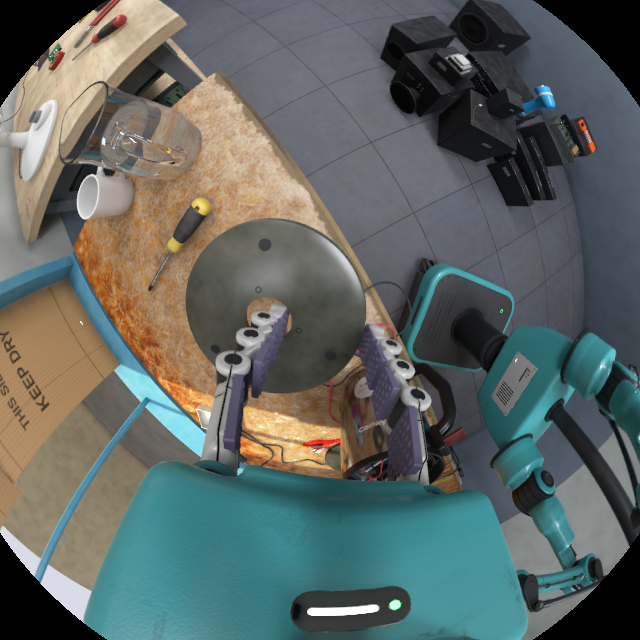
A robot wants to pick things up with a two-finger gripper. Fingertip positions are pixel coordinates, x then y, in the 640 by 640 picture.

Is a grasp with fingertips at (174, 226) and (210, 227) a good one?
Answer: Yes

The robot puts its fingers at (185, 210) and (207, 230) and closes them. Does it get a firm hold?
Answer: Yes

